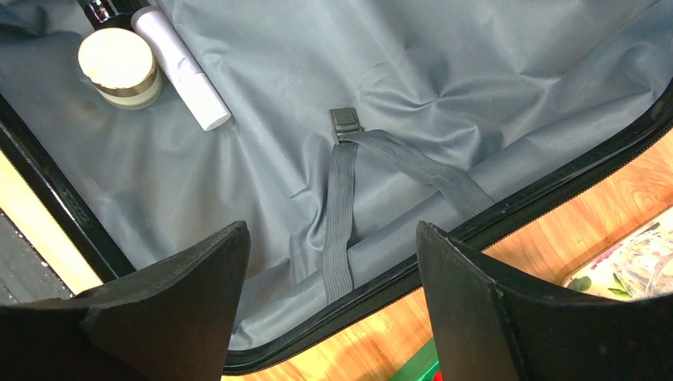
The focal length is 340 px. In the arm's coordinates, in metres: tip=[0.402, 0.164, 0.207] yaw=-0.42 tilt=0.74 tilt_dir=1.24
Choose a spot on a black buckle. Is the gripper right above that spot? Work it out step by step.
Black buckle: at (347, 119)
Spot straight below the gripper: (343, 184)
Gap right in the image ~ 0.003 m
Gap up in the image ~ 0.057 m
Image right, in the arm's axes = (cos(yaw), sin(yaw)) = (cos(-0.42), sin(-0.42)) = (0.913, -0.408)
Image up, in the arm's axes = (-sin(yaw), cos(yaw)) = (0.408, 0.913)
Move = gap right * image right + gap up * image up = 0.003 * (0.913, -0.408) + 0.057 * (0.408, 0.913) = (0.026, 0.051) m
New position = tip + move = (0.402, 0.164) + (0.026, 0.051) = (0.428, 0.215) m
Length of the move = sqrt(0.026**2 + 0.051**2) = 0.057 m
Lined up (within 0.02 m)? 0.057 >= 0.02, so no
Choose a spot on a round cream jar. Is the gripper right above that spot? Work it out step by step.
Round cream jar: at (119, 67)
Spot straight below the gripper: (343, 184)
Gap right in the image ~ -0.184 m
Gap up in the image ~ 0.102 m
Image right, in the arm's axes = (cos(yaw), sin(yaw)) = (cos(-0.42), sin(-0.42)) = (0.913, -0.408)
Image up, in the arm's axes = (-sin(yaw), cos(yaw)) = (0.408, 0.913)
Move = gap right * image right + gap up * image up = -0.184 * (0.913, -0.408) + 0.102 * (0.408, 0.913) = (-0.126, 0.168) m
New position = tip + move = (0.402, 0.164) + (-0.126, 0.168) = (0.276, 0.332) m
Length of the move = sqrt((-0.126)**2 + 0.168**2) = 0.210 m
Lined up (within 0.02 m)? 0.210 >= 0.02, so no
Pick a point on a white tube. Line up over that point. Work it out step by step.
White tube: at (181, 67)
Spot straight below the gripper: (343, 184)
Gap right in the image ~ -0.146 m
Gap up in the image ~ 0.106 m
Image right, in the arm's axes = (cos(yaw), sin(yaw)) = (cos(-0.42), sin(-0.42)) = (0.913, -0.408)
Image up, in the arm's axes = (-sin(yaw), cos(yaw)) = (0.408, 0.913)
Move = gap right * image right + gap up * image up = -0.146 * (0.913, -0.408) + 0.106 * (0.408, 0.913) = (-0.090, 0.156) m
New position = tip + move = (0.402, 0.164) + (-0.090, 0.156) = (0.312, 0.320) m
Length of the move = sqrt((-0.090)**2 + 0.156**2) = 0.180 m
Already lined up (within 0.02 m)? 0.180 >= 0.02, so no
